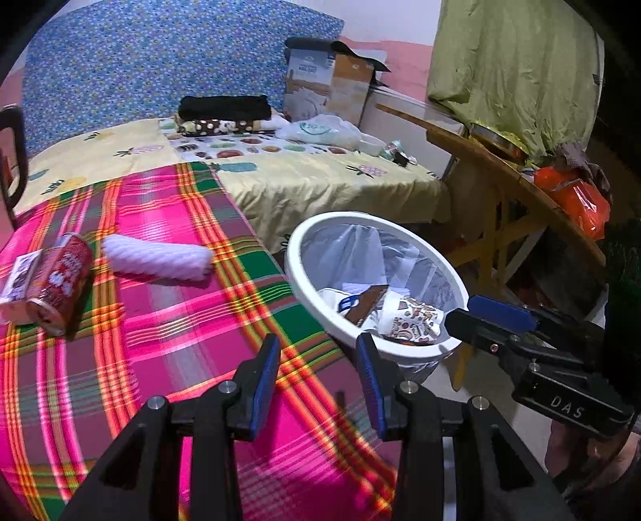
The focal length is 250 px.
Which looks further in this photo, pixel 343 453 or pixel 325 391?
pixel 325 391

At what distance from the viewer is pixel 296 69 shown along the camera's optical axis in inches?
39.61

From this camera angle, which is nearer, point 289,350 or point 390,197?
point 289,350

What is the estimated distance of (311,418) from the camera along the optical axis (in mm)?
148

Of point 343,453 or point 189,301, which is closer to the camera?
point 343,453

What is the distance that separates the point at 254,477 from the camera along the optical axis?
10.8cm

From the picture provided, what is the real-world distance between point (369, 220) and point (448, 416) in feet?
1.086

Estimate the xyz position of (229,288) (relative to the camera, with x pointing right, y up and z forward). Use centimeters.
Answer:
(-7.9, -1.1, 21.3)

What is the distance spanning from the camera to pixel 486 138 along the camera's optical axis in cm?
51.2

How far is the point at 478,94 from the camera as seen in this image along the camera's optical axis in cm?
71.4

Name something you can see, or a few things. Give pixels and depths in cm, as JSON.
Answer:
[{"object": "white bin", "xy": [298, 275], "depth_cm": 23.3}, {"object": "bed", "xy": [304, 180], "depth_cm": 63.2}, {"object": "plaid worktop", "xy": [168, 353], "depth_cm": 15.3}]

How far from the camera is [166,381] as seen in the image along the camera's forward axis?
5.39 inches

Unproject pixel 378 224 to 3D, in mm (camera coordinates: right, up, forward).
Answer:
(95, 80, 369)

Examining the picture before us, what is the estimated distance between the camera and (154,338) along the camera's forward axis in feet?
0.516

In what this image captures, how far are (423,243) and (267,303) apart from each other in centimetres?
26.1

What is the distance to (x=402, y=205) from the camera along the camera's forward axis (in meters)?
0.859

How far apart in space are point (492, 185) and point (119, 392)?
2.536 feet

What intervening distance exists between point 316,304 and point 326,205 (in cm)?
51.6
